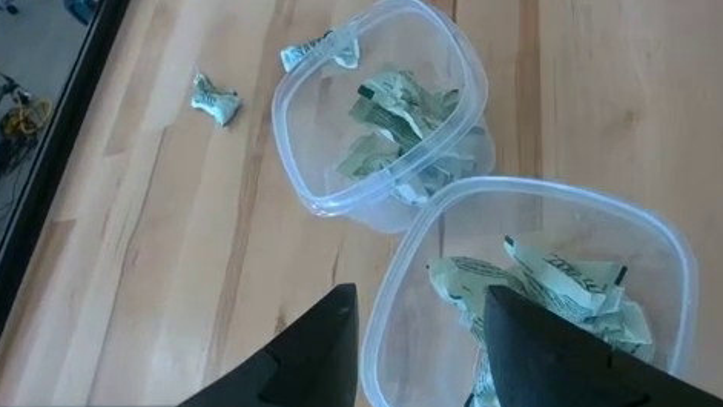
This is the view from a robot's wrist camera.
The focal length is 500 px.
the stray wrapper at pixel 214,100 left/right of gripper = left
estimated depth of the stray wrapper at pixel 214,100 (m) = 0.33
